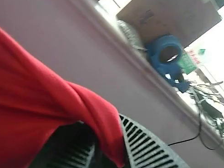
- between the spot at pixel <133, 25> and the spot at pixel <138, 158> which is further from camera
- The spot at pixel <133, 25>
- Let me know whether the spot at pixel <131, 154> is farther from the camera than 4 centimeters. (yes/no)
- Yes
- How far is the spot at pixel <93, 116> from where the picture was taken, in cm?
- 11.3 centimeters
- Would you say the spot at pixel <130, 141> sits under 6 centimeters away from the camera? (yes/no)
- No
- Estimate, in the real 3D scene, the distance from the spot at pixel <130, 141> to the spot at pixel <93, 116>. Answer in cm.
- 2.5 centimeters
